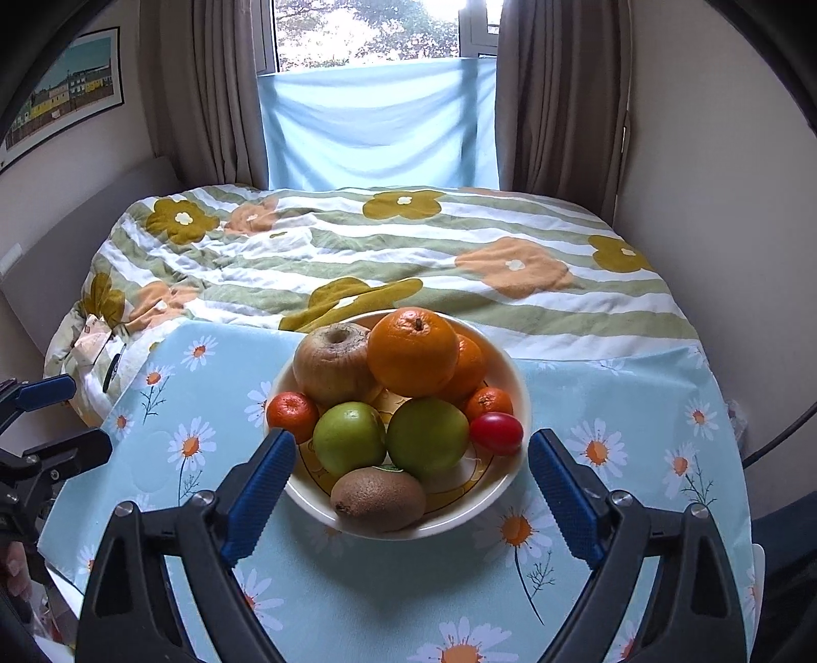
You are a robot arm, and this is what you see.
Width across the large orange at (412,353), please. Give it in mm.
57

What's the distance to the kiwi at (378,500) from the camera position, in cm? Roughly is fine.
16

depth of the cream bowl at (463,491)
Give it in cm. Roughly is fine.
20

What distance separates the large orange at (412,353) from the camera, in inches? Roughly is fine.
7

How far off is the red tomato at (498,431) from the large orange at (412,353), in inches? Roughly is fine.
3

